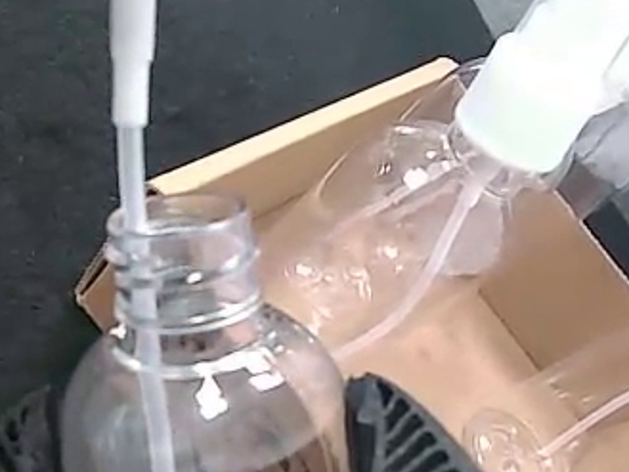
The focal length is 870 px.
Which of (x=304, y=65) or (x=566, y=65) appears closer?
(x=566, y=65)

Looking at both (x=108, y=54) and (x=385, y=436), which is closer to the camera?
(x=385, y=436)

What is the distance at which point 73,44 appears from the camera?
0.931ft

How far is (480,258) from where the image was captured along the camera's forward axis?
19.4cm

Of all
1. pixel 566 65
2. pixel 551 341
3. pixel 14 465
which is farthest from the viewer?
pixel 551 341

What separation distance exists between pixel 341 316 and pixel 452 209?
42mm

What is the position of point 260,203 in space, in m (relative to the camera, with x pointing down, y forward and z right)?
(-0.010, 0.258, -0.016)

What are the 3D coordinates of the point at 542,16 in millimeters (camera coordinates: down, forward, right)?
(-39, 162, 40)

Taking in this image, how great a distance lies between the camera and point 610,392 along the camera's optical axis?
265 millimetres

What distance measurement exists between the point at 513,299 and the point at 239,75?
13.2cm

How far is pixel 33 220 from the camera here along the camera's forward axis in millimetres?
238

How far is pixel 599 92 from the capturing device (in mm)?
165

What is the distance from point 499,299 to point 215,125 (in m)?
0.126

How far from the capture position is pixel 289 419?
0.125 m

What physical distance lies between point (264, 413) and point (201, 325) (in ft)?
0.053

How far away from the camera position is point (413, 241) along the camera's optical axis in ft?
0.628

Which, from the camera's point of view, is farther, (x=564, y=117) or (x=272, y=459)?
(x=564, y=117)

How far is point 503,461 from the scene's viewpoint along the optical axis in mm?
295

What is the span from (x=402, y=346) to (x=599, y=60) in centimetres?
15.4

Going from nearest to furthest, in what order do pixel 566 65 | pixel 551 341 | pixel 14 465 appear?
pixel 14 465
pixel 566 65
pixel 551 341

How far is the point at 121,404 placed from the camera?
0.400ft

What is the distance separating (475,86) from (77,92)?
147 mm

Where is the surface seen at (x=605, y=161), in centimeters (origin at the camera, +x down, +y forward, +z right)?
(-2.1, 26.1, 8.4)
